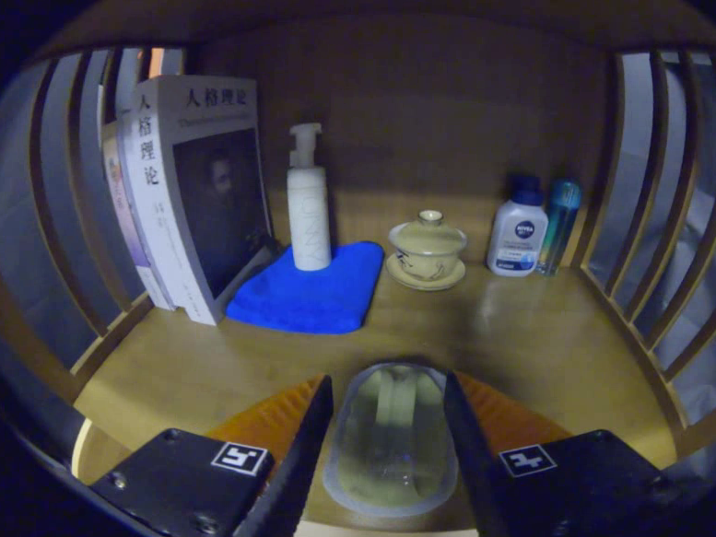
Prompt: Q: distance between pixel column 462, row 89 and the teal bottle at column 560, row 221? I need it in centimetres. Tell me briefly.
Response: Around 21.0 cm, point to point.

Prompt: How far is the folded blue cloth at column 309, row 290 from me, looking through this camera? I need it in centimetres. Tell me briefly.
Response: 29.2 cm from the camera.

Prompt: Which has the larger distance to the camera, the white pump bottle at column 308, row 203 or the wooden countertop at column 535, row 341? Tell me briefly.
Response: Farther: the white pump bottle

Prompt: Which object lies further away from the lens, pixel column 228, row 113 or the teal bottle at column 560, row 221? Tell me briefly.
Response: I'd go with the teal bottle at column 560, row 221.

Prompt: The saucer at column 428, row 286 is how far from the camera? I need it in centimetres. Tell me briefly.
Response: It's 30.0 cm away.

